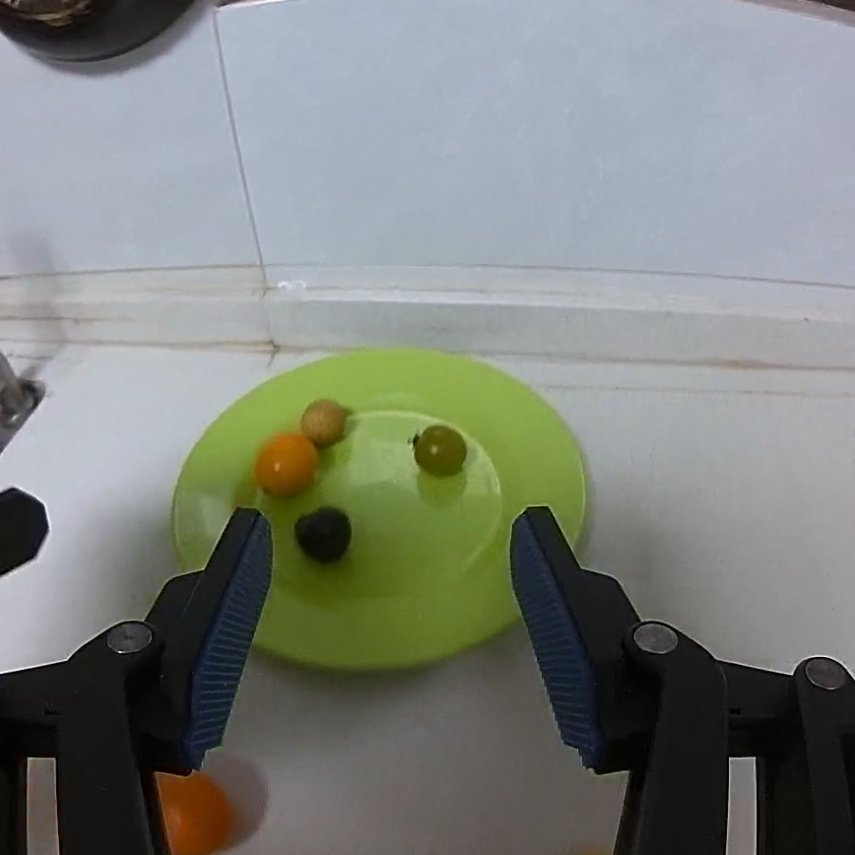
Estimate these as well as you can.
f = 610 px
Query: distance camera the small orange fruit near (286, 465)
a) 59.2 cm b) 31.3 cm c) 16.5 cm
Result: b
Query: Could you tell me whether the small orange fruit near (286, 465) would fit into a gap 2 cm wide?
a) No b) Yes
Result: a
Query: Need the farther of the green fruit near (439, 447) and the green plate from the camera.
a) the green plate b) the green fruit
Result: b
